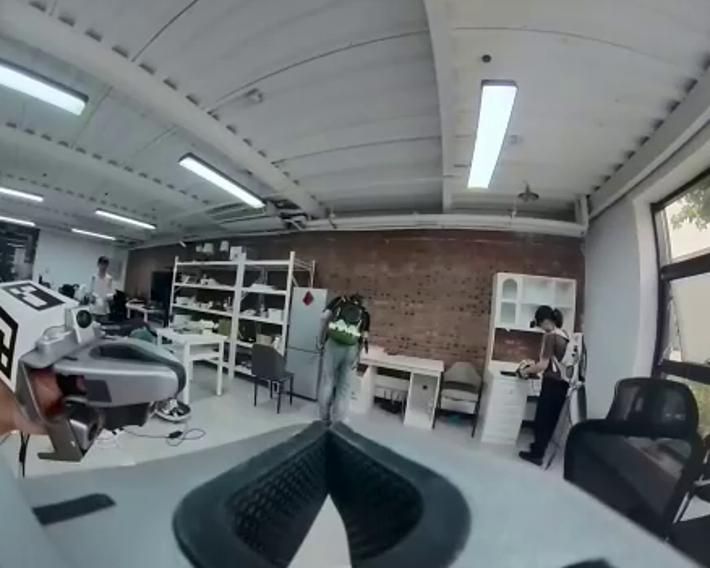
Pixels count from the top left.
### Estimate the depth separation of pixel (511, 374) relative to pixel (422, 129). (Unit: meters) Leave out the unit.
0.44

### Taking depth into account, what's the distance between pixel (511, 374) and pixel (422, 129) in meters? Leave out the unit.
2.71

### What's the straight distance from pixel (357, 156) over to pixel (491, 180) in meters? Leave out the unit.
1.61

### Any idea how far pixel (386, 419) is from pixel (409, 362) in meters? Leave out the unit.
0.78

### How far does the camera sit from pixel (553, 302) in meters? Leave out the unit.
2.66

### the camera and pixel (386, 419) less than 6.8 m apart?
yep

### Can you tell how far pixel (409, 362) is from the camera in meters? Leave out the unit.
3.05

